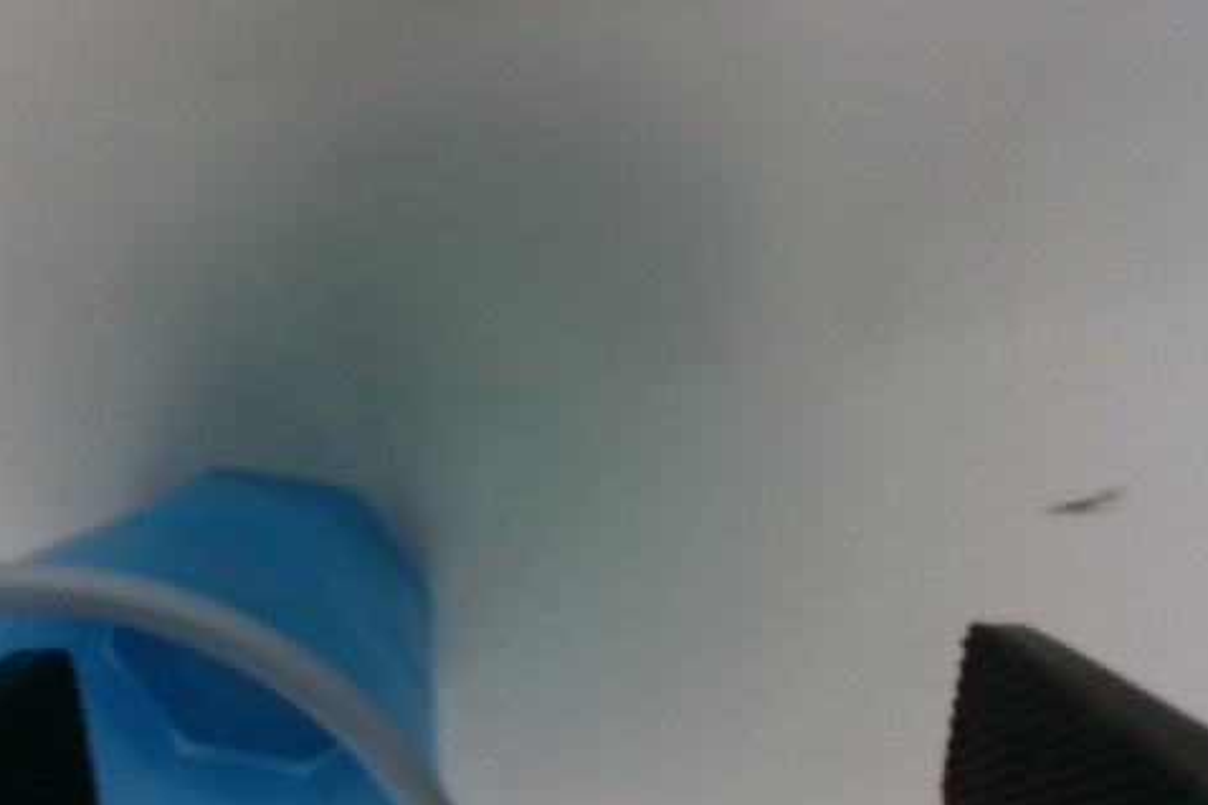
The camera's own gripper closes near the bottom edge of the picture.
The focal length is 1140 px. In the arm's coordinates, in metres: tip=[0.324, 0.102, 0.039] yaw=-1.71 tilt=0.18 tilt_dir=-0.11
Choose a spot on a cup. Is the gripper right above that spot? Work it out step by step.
Cup: pixel (254, 596)
Where the gripper would land: (522, 651)
Error right in the image ≈ -0.035 m
Error up in the image ≈ 0.010 m
Image right, in the arm's axes = (cos(yaw), sin(yaw)) = (cos(-1.71), sin(-1.71)) = (-0.139, -0.990)
Image up, in the arm's axes = (-sin(yaw), cos(yaw)) = (0.990, -0.139)
Move = error right × image right + error up × image up = -0.035 × (-0.139, -0.990) + 0.010 × (0.990, -0.139) = (0.015, 0.033) m
Goal = tip + move = (0.324, 0.102) + (0.015, 0.033) = (0.339, 0.135) m
Distance to move = √(0.015² + 0.033²) = 0.036 m
Lined up (within 0.02 m)? 0.036 ≥ 0.02, so no
